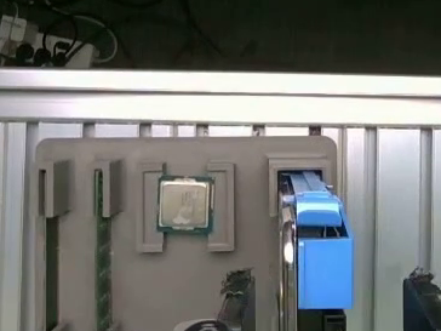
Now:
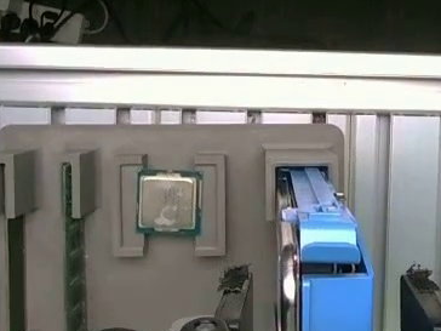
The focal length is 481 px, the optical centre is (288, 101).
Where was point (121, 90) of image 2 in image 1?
[143, 108]
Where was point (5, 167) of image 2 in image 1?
[45, 173]
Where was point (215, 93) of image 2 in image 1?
[224, 110]
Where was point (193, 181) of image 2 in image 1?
[206, 185]
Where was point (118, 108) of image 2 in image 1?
[140, 123]
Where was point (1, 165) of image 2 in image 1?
[43, 171]
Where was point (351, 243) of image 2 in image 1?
[336, 211]
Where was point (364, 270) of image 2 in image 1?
[345, 234]
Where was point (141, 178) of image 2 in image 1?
[161, 183]
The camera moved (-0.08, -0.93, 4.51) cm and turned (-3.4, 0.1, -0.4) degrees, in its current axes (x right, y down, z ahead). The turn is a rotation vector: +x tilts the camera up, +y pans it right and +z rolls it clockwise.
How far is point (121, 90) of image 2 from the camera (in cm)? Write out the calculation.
Match in image 1: (143, 108)
Lens distortion: small
With the camera's turn undone = (143, 108) rotated by (3.4, -0.1, 0.4) degrees = (142, 78)
Disparity in x = 142 - 121 = 21 px
Pixels from centre = 142 - 288 = -146 px
Depth = (focal length · move right - pixels from centre · move ahead) / disparity = (481 · (-0.08) - (-146) · 4.51) / 21 = (-38.48 - (-658.46)) / 21 = 619.98 / 21 = 29.5 cm
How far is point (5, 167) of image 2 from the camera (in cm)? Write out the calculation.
Match in image 1: (45, 173)
Lens distortion: small
With the camera's turn undone = (45, 173) rotated by (3.4, -0.1, 0.4) degrees = (45, 142)
Disparity in x = 45 - 5 = 40 px
Pixels from centre = 45 - 288 = -243 px
Depth = (focal length · move right - pixels from centre · move ahead) / disparity = (481 · (-0.08) - (-243) · 4.51) / 40 = (-38.48 - (-1095.93)) / 40 = 1057.45 / 40 = 26.4 cm
